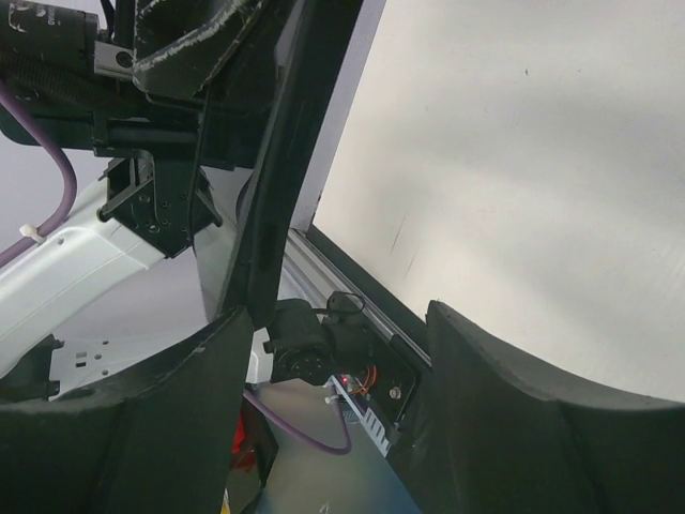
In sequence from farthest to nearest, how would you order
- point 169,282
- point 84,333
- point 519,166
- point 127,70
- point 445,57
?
1. point 169,282
2. point 84,333
3. point 445,57
4. point 519,166
5. point 127,70

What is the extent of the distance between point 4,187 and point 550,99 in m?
0.646

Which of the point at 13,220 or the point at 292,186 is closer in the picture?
the point at 292,186

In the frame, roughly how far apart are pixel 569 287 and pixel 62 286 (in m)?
0.378

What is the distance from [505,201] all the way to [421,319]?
0.516 ft

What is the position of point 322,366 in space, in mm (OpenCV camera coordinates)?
(-23, 114, 460)

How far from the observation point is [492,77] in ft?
1.381

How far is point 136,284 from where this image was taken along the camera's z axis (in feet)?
2.184

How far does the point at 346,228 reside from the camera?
2.005 feet

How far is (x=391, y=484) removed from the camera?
0.476 m

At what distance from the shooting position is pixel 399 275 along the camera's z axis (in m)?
0.505

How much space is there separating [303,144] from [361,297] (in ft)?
1.520

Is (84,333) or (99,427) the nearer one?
(99,427)

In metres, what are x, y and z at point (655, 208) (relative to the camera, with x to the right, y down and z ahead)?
(0.220, -0.038, 0.292)

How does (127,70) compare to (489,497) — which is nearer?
(489,497)

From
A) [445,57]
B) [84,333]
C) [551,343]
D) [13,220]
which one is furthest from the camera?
[84,333]

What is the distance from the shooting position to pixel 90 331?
63.6 cm

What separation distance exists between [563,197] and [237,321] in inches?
12.55

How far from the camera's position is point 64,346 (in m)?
0.364

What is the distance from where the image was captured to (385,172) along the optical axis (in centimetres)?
55.0

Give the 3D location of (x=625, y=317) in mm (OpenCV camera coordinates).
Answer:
(205, 40, 300)

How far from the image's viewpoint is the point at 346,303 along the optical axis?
0.569m

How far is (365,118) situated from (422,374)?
0.366 m
